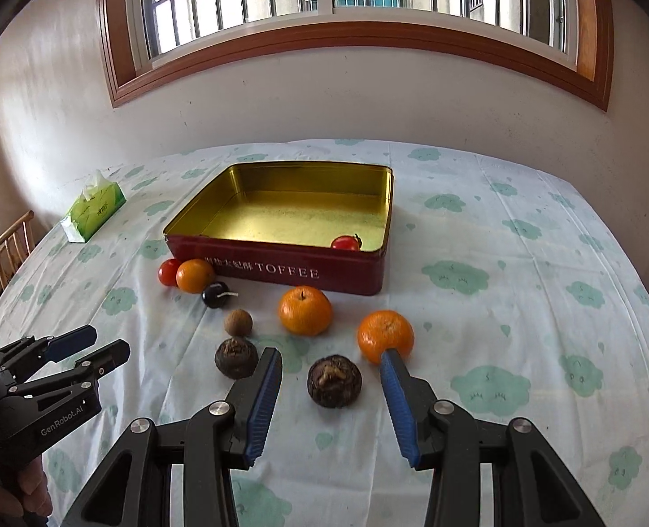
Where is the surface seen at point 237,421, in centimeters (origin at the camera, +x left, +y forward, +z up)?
(2.7, 7.0, -4.6)

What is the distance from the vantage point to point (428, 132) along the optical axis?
0.597 m

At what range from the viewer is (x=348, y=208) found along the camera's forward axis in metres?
0.353

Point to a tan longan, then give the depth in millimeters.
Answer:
[238,323], 210 millimeters

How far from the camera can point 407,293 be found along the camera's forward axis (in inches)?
9.67

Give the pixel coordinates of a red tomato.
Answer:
[346, 243]

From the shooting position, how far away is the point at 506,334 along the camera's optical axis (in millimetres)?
201

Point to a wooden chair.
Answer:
(11, 245)

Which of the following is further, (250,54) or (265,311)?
(250,54)

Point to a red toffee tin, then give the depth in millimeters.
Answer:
(287, 272), 247 millimeters

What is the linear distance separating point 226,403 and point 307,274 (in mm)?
173

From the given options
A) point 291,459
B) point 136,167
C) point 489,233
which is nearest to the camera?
point 291,459

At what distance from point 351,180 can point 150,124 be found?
81.4cm

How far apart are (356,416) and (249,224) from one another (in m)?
0.262

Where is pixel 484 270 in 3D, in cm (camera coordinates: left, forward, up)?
(-17.0, 25.9, -0.5)

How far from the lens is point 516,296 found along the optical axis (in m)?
0.231

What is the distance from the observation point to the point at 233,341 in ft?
0.639

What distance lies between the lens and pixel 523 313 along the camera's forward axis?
215mm

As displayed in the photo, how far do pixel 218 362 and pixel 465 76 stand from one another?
0.716m

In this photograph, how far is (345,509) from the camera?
12.0cm

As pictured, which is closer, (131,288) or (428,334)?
(428,334)

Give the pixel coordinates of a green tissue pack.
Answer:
[93, 207]
